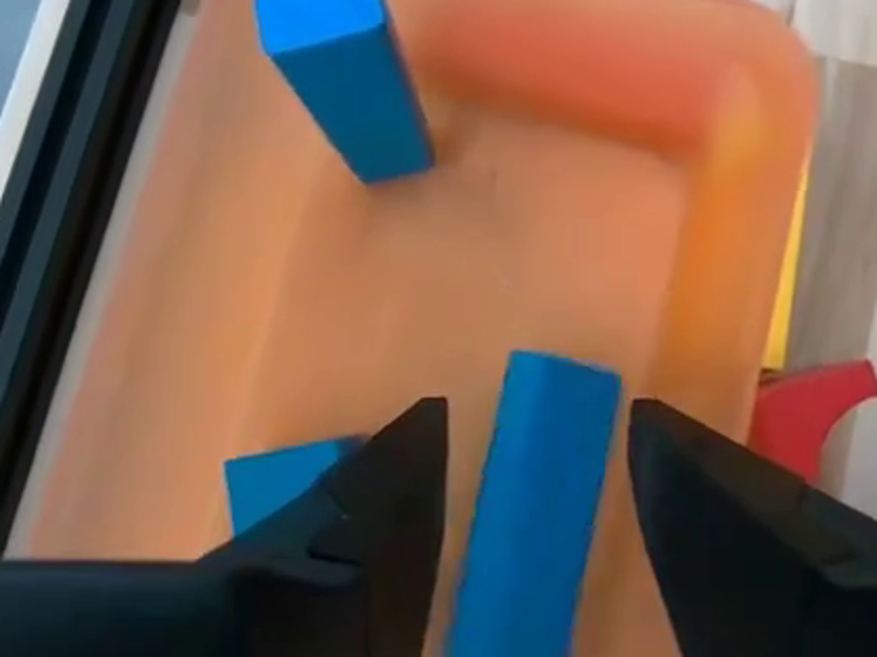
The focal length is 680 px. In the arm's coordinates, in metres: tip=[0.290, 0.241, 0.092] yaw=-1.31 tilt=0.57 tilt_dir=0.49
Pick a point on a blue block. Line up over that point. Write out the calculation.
Blue block: pixel (532, 488)
Where the gripper would land: (542, 425)
Error right in the picture ~ -0.002 m
Error up in the picture ~ -0.010 m
Picture right, in the arm's axes = (cos(yaw), sin(yaw)) = (cos(-1.31), sin(-1.31)) = (0.258, -0.966)
Picture up, in the arm's axes = (-sin(yaw), cos(yaw)) = (0.966, 0.258)
Move = error right * picture right + error up * picture up = -0.002 * (0.258, -0.966) + (-0.010) * (0.966, 0.258) = (-0.010, -0.001) m
Target = tip + move = (0.290, 0.241) + (-0.010, -0.001) = (0.280, 0.240) m
Distance to move = sqrt((-0.010)**2 + (-0.001)**2) = 0.010 m
Lined up before moving (within 0.02 m)? 0.010 < 0.02, so yes
